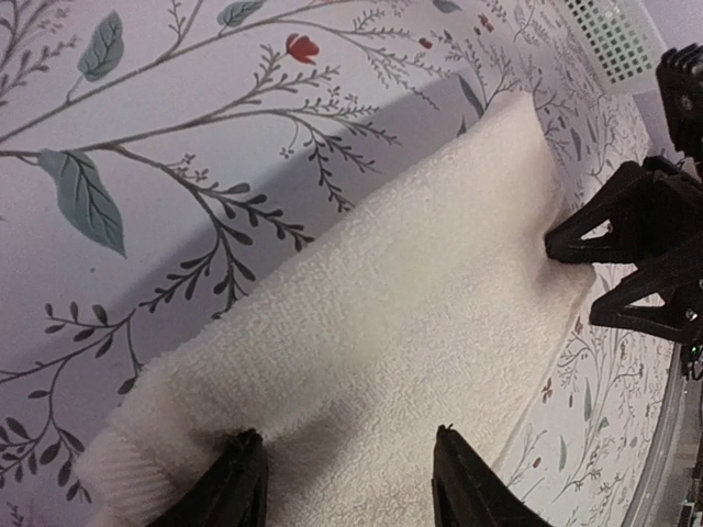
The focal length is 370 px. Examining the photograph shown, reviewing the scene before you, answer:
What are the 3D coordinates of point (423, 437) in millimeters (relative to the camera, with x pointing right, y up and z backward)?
(27, -64, -121)

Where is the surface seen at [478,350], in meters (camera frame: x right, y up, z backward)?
(0.053, -0.038, -0.143)

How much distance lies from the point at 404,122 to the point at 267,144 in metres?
0.066

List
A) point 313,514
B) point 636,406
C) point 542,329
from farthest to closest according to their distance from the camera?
1. point 636,406
2. point 542,329
3. point 313,514

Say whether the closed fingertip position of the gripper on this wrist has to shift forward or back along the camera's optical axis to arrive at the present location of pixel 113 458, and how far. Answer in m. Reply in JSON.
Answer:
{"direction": "back", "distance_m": 0.027}

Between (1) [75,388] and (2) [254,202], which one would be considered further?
(2) [254,202]

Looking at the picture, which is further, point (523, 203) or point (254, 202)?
point (523, 203)

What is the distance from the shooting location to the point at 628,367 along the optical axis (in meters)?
0.264

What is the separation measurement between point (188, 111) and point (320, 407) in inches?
3.93

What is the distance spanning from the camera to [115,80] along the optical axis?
9.4 cm

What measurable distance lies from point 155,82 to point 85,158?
34 mm

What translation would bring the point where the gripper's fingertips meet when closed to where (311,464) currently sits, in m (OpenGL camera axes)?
(-0.011, -0.009, -0.005)

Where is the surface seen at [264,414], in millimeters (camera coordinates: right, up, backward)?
(-22, -41, -91)

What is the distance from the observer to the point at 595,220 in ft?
0.582

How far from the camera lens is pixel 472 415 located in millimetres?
137

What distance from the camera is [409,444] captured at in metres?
0.117

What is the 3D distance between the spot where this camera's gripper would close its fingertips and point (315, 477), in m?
0.017

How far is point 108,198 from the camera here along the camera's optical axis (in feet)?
0.295

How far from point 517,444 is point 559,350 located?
5.8 cm

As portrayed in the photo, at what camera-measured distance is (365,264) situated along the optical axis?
0.366 ft

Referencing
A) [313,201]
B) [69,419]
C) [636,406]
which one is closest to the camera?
[69,419]

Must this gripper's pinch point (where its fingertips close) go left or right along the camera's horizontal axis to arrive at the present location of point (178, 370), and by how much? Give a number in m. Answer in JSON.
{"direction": "left", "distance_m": 0.040}

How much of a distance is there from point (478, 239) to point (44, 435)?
0.167m

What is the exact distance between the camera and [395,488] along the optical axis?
0.111 meters

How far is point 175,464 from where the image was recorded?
0.074 meters

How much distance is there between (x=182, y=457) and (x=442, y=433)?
0.216ft

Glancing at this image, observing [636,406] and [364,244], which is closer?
[364,244]
